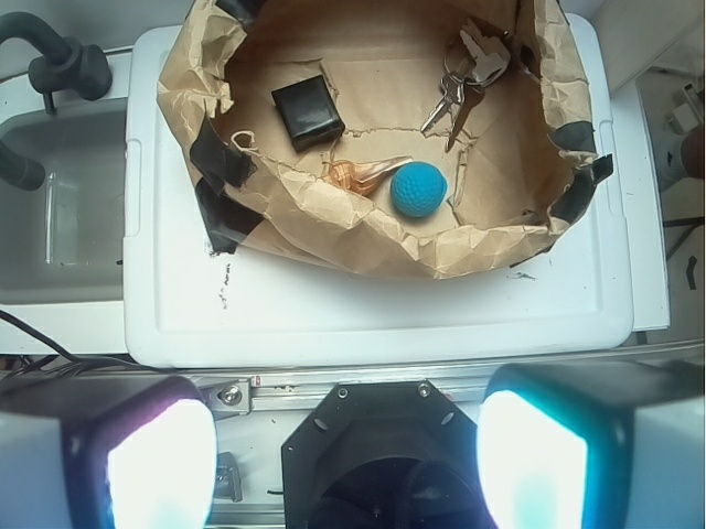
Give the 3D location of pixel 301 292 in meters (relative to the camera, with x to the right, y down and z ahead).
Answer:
(-0.026, 0.018, 0.284)

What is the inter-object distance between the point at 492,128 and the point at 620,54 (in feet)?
0.40

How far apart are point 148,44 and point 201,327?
0.838 ft

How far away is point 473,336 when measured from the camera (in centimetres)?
27.5

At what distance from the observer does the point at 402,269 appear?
17.6 centimetres

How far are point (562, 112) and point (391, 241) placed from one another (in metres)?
0.13

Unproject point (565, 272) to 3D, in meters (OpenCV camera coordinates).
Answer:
(0.180, 0.002, 0.277)

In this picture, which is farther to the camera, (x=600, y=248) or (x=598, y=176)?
(x=600, y=248)

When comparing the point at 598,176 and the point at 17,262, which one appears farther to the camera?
the point at 17,262

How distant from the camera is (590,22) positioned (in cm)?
29.3

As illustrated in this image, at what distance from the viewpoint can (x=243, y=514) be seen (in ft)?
0.89

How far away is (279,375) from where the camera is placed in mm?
280

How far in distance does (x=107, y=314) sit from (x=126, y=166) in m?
0.12

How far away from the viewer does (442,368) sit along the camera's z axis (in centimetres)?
27.5

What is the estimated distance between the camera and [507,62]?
277 millimetres

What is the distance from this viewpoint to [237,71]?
29.4 centimetres

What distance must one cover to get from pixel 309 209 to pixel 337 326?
13.4 cm

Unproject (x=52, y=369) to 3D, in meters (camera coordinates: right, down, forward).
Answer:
(-0.238, 0.084, 0.288)

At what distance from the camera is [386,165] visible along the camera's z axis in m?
0.29

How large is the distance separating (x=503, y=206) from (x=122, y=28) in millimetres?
364

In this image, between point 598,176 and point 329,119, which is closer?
point 598,176
